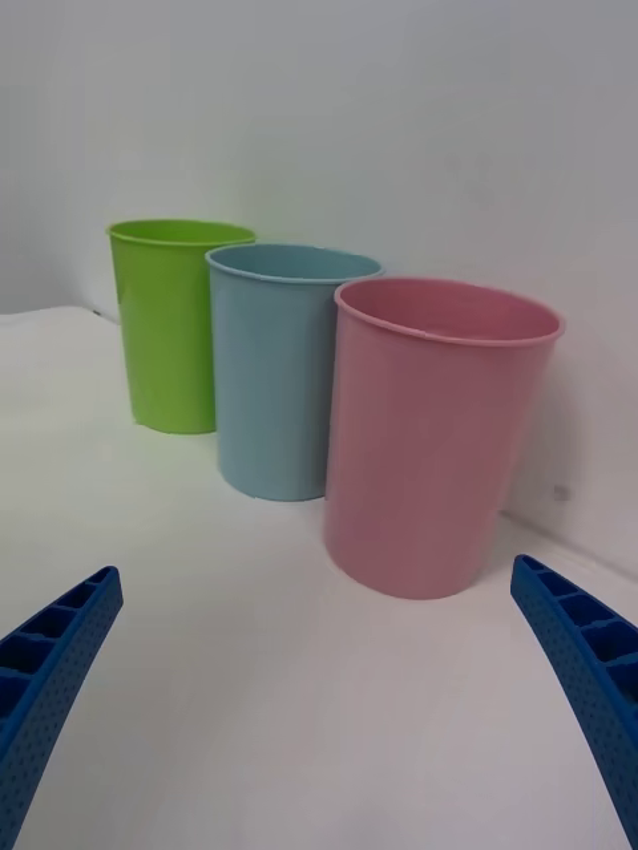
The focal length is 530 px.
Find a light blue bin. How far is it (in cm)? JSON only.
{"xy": [273, 326], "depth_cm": 43.3}
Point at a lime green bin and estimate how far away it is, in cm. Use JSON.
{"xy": [160, 279], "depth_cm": 53.1}
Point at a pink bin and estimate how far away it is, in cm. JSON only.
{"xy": [431, 412], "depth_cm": 34.2}
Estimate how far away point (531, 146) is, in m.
0.412
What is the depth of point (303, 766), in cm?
30.2
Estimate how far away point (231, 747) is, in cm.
30.9
